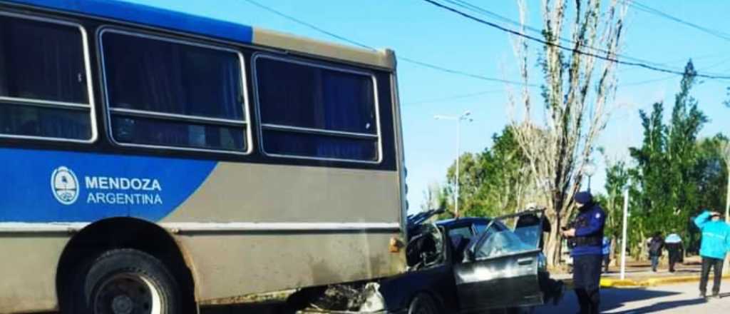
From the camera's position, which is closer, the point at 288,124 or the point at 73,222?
the point at 73,222

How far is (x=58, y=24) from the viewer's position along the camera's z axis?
570cm

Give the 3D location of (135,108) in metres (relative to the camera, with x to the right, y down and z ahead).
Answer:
(-1.63, -0.34, 6.08)

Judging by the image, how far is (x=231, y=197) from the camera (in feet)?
21.2

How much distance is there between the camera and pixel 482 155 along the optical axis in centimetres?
4291

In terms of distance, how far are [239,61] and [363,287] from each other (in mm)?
2378

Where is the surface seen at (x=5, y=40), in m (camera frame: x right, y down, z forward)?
(-2.29, -0.74, 5.45)

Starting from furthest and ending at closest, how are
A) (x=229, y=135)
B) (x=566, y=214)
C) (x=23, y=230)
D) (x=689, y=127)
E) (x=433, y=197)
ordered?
(x=433, y=197), (x=689, y=127), (x=566, y=214), (x=229, y=135), (x=23, y=230)

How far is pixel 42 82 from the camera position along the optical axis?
562cm

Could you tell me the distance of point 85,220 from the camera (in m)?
5.63

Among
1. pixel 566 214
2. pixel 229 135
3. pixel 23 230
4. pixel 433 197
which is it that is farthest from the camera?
pixel 433 197

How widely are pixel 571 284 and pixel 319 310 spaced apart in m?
8.56

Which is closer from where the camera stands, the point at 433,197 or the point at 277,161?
the point at 277,161

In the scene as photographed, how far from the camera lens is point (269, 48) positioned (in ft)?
22.8

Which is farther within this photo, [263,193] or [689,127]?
[689,127]

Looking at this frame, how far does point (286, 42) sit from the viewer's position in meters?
7.08

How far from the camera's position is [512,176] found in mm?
36281

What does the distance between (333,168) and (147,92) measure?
1.83 meters

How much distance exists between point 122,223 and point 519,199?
29.9 m

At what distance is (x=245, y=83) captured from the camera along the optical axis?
267 inches

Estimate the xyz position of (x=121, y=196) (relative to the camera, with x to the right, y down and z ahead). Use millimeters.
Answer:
(-1660, 270, 5828)

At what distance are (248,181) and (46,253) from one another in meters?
1.69

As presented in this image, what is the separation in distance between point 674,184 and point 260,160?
93.2 ft
